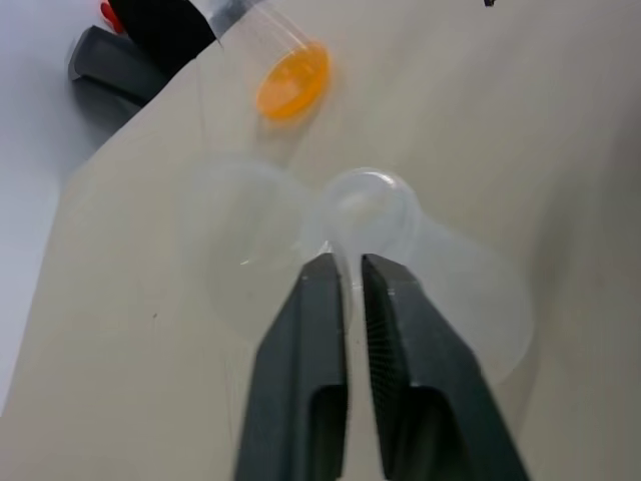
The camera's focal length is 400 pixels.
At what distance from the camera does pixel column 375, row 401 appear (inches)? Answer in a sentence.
Pixel column 375, row 401 sits 3.0 inches from the camera.
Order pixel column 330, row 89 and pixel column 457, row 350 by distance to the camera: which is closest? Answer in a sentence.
Out of pixel column 330, row 89 and pixel column 457, row 350, closest to the camera is pixel column 457, row 350.
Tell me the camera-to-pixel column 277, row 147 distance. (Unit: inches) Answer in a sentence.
Pixel column 277, row 147 appears at a camera distance of 16.2 inches.
